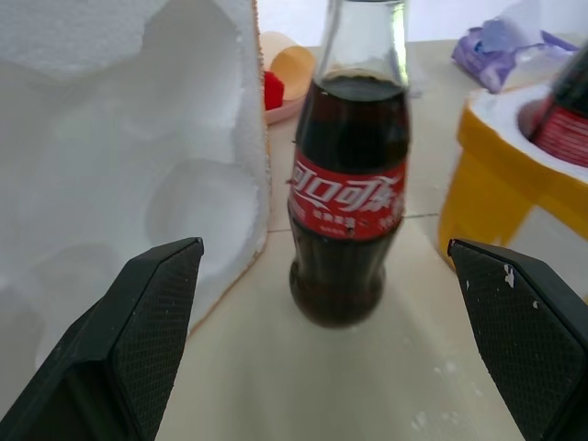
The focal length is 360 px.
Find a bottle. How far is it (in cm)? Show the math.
Pixel: (345, 201)
Opposite edges: (294, 157), (406, 167)
Size in pixels = √((406 - 294)² + (167 - 157)²) = 112 px
Actual size ≈ 4.8 cm
Distance = focal length · actual size / size in pixels = 360 · 4.8 / 112 = 15.4 cm
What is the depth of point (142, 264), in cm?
7.7
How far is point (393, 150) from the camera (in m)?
0.146
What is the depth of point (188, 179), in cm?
19.0
